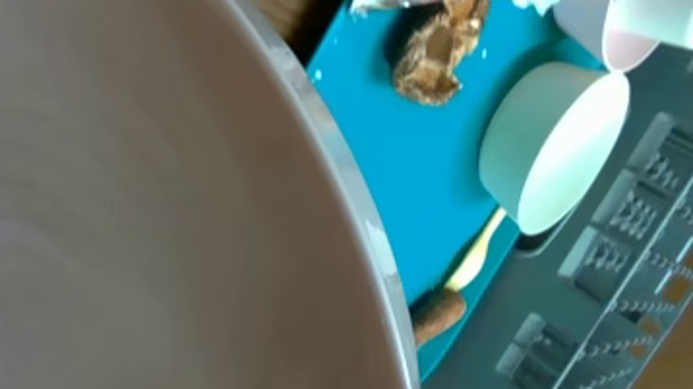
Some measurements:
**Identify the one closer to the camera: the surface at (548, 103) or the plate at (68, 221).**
the plate at (68, 221)

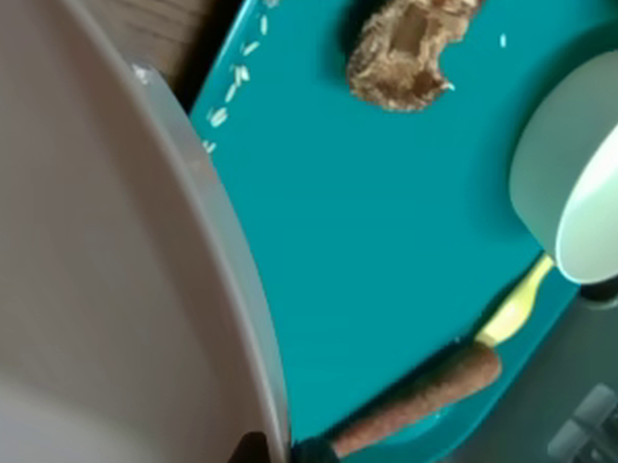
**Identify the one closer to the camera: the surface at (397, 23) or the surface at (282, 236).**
the surface at (397, 23)

